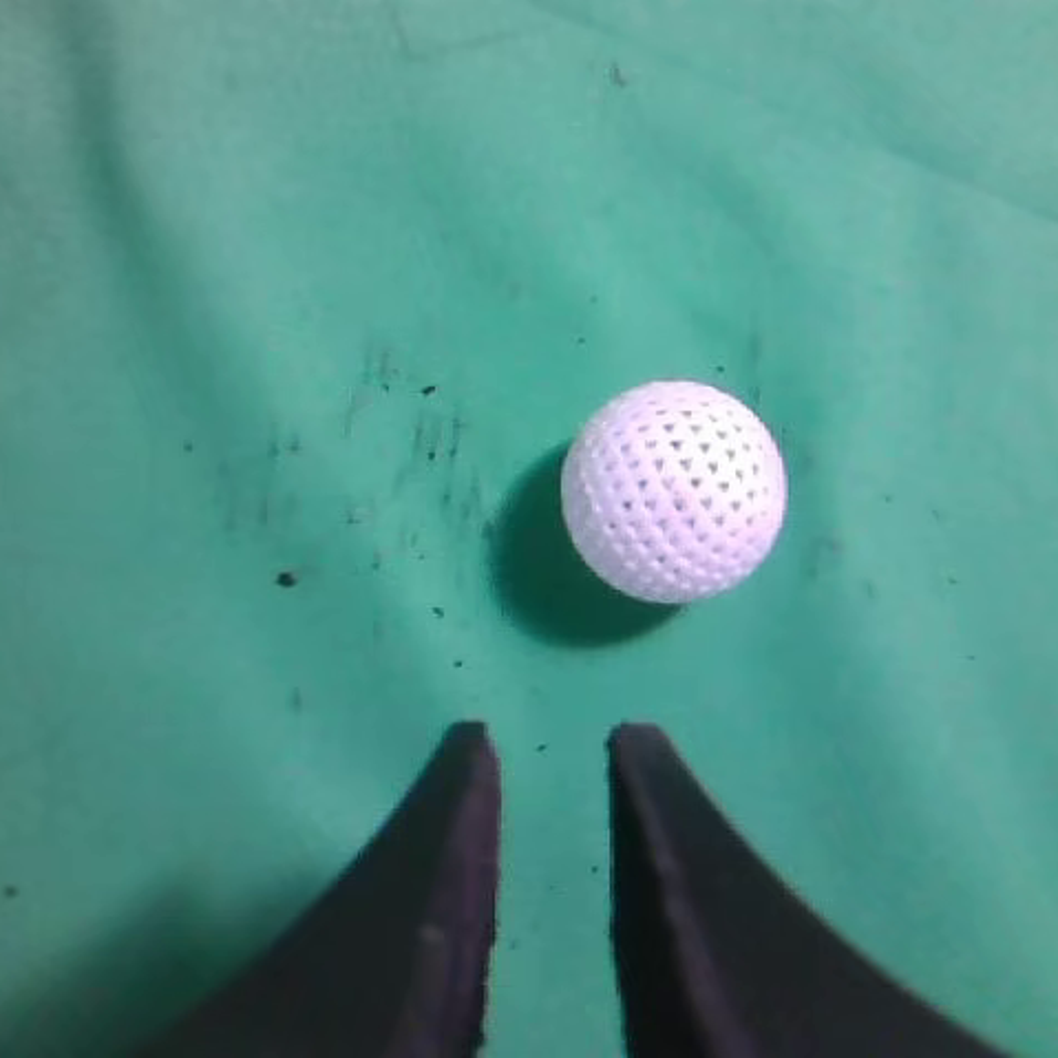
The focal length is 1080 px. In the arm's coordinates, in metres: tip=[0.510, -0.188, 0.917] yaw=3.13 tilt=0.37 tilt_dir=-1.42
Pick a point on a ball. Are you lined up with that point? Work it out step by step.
Ball: pixel (674, 493)
Where the gripper would land: (566, 584)
Error right in the image ≈ 0.020 m
Error up in the image ≈ 0.020 m
Image right, in the arm's axes = (cos(yaw), sin(yaw)) = (cos(3.13), sin(3.13)) = (-1.000, 0.012)
Image up, in the arm's axes = (-sin(yaw), cos(yaw)) = (-0.012, -1.000)
Move = error right × image right + error up × image up = 0.020 × (-1.000, 0.012) + 0.020 × (-0.012, -1.000) = (-0.020, -0.020) m
New position = tip + move = (0.510, -0.188) + (-0.020, -0.020) = (0.490, -0.208) m
Distance to move = √((-0.020)² + (-0.020)²) = 0.028 m
Lined up (within 0.02 m)? 0.028 ≥ 0.02, so no
